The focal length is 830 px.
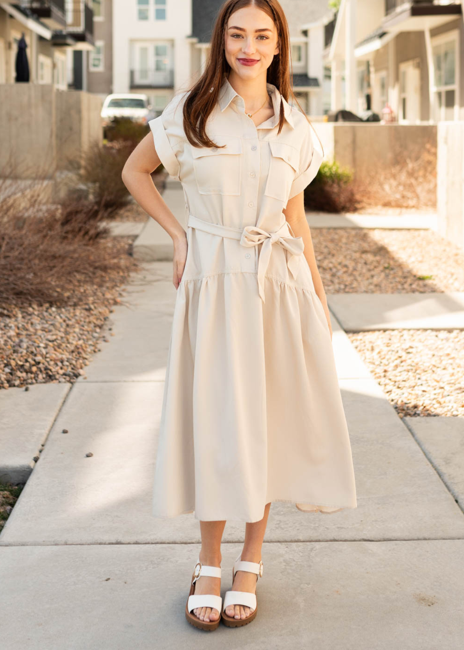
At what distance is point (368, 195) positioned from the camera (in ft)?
41.8

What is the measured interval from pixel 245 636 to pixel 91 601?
1.58ft

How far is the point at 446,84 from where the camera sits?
16.3 m

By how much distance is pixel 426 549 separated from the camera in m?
2.81

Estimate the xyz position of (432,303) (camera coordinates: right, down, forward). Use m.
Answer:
(1.58, -0.17, 6.52)

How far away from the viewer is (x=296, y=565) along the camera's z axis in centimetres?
273

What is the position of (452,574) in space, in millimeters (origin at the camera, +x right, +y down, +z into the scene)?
(700, 791, 2640)

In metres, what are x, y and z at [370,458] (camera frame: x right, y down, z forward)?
(0.59, 0.57, 3.57)

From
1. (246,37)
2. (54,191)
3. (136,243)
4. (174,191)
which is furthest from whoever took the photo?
(174,191)

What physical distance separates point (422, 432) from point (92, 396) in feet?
5.60

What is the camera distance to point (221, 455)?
229 centimetres

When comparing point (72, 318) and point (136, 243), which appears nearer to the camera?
point (72, 318)

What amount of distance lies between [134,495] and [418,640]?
131 cm

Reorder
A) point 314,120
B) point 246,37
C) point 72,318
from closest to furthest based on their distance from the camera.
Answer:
point 246,37, point 72,318, point 314,120

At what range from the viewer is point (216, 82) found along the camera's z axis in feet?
7.50

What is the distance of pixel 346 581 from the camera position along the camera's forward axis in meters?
2.61

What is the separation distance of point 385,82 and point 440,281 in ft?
53.3

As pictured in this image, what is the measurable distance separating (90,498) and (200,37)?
133ft

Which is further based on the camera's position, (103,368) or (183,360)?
(103,368)

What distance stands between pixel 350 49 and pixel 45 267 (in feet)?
52.5

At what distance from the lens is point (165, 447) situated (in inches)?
91.5

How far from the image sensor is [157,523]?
3001 mm

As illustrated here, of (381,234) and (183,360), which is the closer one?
(183,360)
